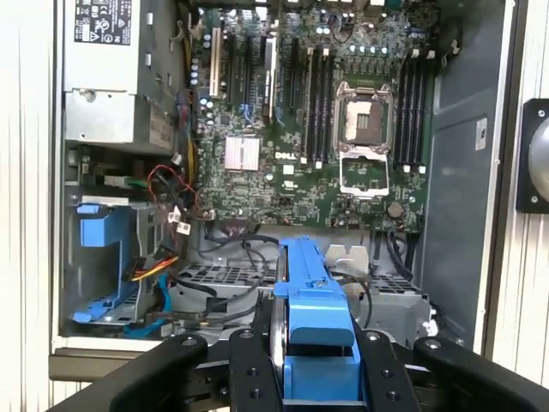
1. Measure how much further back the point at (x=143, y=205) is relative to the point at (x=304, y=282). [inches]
8.6
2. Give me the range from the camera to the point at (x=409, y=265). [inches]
18.6
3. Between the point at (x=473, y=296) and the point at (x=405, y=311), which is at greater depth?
point at (x=405, y=311)
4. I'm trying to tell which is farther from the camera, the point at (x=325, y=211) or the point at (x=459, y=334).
point at (x=325, y=211)
